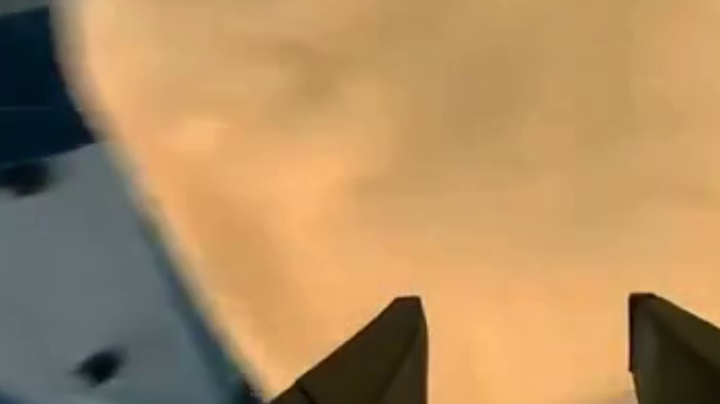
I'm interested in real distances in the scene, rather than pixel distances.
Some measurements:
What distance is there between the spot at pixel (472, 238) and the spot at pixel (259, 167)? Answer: 7.3 centimeters
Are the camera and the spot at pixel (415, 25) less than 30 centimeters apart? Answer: Yep
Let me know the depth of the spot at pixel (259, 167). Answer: 22.5 centimeters
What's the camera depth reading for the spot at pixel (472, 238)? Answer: 21.4 centimeters
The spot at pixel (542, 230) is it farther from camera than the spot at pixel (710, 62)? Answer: Yep
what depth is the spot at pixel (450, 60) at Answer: 19.5 centimeters
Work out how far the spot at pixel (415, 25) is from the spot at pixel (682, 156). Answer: 8.8 centimeters
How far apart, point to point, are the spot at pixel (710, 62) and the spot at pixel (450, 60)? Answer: 7.4 centimeters
